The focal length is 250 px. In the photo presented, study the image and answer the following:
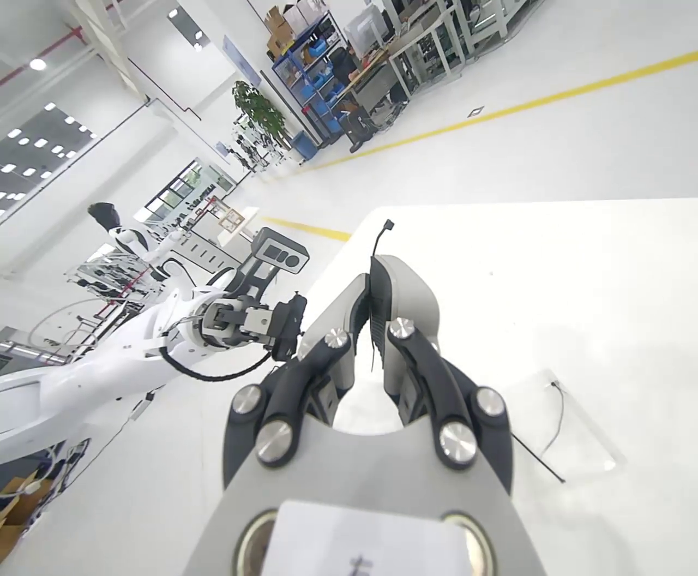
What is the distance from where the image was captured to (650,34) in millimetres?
1571

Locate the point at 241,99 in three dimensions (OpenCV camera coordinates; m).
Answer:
(-2.438, -3.216, 4.603)

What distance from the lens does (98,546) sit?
167.6 centimetres

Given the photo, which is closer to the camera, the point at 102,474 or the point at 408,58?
the point at 102,474

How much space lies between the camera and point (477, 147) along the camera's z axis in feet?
6.620

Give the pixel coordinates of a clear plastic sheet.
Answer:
(591, 437)

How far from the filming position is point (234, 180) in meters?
6.137

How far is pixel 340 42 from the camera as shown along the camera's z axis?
3.933 meters

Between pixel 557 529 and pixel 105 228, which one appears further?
pixel 105 228

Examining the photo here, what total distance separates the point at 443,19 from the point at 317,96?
2.246 meters

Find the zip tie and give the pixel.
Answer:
(378, 236)

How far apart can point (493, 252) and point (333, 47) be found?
201.25 inches

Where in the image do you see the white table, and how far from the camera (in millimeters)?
[545,273], 386 millimeters

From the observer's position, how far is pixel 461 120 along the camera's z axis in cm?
243.4

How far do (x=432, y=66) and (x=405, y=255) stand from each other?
4238 millimetres

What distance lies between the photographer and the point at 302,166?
5259mm

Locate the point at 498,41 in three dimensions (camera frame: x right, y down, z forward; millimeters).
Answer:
(1550, -2751, 2941)

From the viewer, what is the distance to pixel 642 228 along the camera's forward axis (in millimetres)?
343

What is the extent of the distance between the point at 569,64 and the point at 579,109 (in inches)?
26.55

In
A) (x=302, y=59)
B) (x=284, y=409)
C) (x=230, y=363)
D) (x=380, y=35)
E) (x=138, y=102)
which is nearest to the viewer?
(x=284, y=409)
